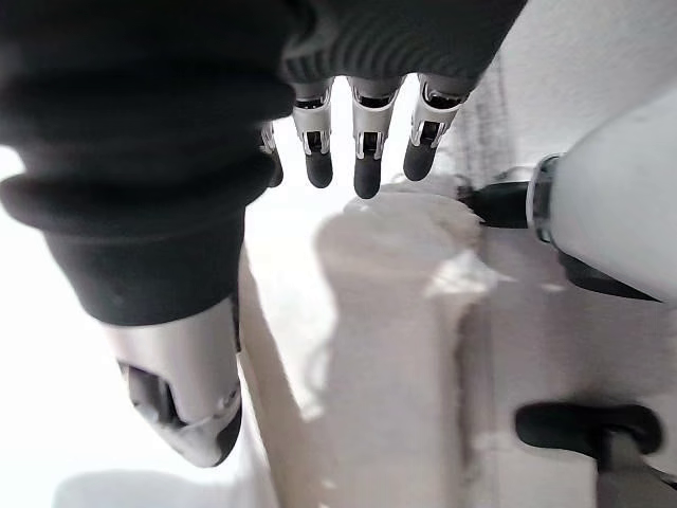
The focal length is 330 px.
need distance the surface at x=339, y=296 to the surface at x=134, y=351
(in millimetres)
Approx. 302 millimetres.
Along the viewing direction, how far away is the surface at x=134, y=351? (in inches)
Approx. 2.7 inches.
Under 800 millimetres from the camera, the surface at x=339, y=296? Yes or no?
Yes.
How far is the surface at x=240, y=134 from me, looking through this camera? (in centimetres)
Approx. 6.1 centimetres.
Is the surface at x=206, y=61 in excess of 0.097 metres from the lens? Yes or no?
No.
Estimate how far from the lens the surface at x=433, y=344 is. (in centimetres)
Approx. 41.7 centimetres.
